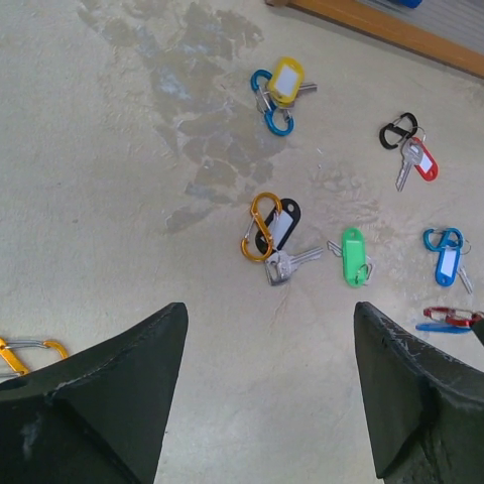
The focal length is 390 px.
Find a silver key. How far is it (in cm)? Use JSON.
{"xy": [284, 264], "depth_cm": 29.3}
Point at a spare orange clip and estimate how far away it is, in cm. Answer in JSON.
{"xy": [9, 355], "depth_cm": 20.3}
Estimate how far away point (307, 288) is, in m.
0.303
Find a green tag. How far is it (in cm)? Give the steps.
Position in the image: (353, 256)
Opposite edges: (352, 228), (357, 287)
Apparent span = sqrt((357 - 352)^2 + (287 - 228)^2) = 59 px
Physical span: about 4.9 cm
Depth = focal length * physical span / apparent span = 390 * 4.9 / 59 = 32.4 cm
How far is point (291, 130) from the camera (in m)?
0.302
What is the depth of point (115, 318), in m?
0.233
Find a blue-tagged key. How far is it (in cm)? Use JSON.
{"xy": [448, 264], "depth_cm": 38.1}
